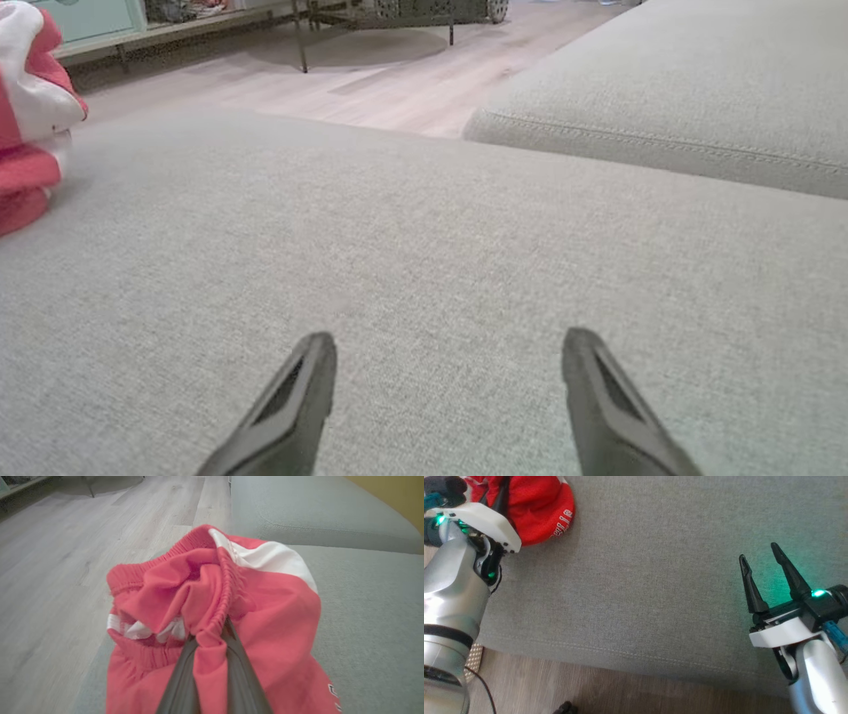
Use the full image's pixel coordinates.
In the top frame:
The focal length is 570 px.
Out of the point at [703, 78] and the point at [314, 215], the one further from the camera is the point at [703, 78].
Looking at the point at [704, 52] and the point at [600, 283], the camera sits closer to the point at [600, 283].
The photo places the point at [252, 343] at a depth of 20.3 cm.
